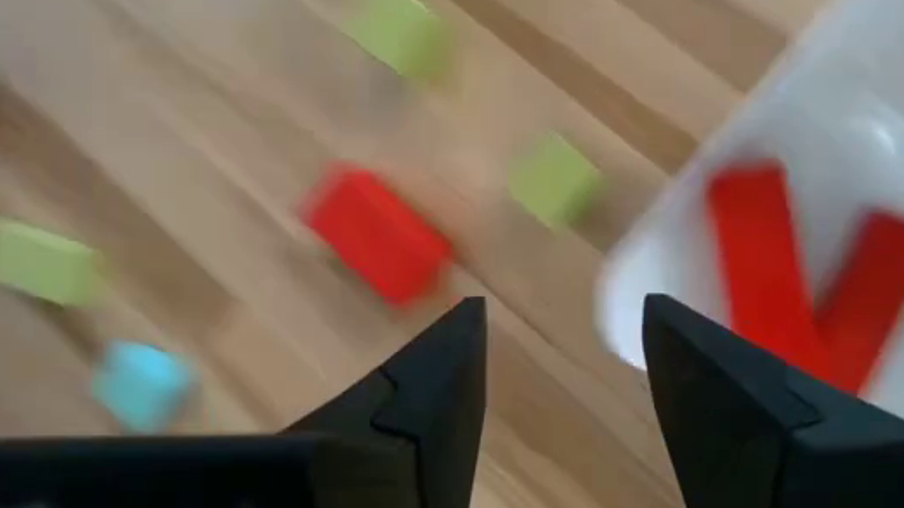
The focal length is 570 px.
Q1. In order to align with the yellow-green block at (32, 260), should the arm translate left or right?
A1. Confirmed: left.

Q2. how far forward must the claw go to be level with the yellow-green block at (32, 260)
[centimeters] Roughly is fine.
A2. The yellow-green block at (32, 260) is 17 cm ahead.

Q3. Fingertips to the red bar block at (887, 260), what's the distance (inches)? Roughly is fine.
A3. The red bar block at (887, 260) is 7 in away.

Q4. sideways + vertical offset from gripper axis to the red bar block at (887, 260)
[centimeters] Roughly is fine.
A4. The in-plane displacement from the gripper axis to the red bar block at (887, 260) amounts to 13 cm right and 4 cm down.

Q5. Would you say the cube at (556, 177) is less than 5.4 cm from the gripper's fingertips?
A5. No

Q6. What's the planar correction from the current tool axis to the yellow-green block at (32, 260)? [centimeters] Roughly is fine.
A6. To line the gripper up with the yellow-green block at (32, 260) in its own frame, it should move 27 cm left and 7 cm down.

